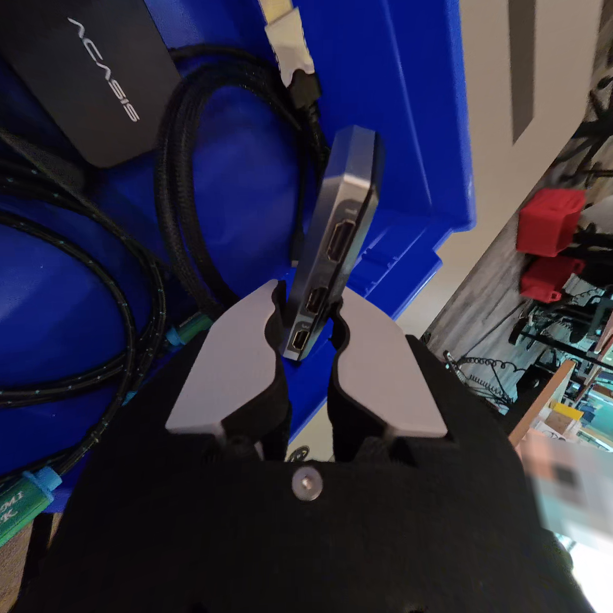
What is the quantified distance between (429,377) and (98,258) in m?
0.17

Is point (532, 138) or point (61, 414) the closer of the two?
point (61, 414)

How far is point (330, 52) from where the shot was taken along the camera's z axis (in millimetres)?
133

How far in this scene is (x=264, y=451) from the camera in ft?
0.56

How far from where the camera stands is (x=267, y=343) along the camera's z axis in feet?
0.28

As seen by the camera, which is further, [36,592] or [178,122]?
[178,122]

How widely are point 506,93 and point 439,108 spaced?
0.911 ft

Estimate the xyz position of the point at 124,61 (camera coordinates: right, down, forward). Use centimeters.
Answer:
(-8.0, -10.8, 11.4)

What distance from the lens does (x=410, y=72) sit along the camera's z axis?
11.9 centimetres

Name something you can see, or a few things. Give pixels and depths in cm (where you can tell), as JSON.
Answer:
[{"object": "silver-white plug", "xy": [288, 43], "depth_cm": 12.8}, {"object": "black braided cable", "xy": [185, 185]}, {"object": "slim grey switch", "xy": [348, 205], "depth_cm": 8.0}, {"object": "blue bin", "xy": [381, 83], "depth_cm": 13.0}, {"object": "black box", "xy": [83, 83], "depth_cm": 10.9}, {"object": "green HDMI plug", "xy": [20, 510], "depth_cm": 11.0}]

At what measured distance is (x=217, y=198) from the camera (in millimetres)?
168

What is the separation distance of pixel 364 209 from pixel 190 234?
70 millimetres

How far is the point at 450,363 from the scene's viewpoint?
229.0 centimetres

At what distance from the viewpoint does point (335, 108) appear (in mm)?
157

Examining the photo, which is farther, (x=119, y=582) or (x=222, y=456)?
(x=222, y=456)

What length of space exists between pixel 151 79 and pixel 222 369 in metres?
0.14

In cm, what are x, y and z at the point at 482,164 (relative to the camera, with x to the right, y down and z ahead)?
(22.0, -17.7, 32.0)

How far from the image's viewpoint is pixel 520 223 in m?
2.04
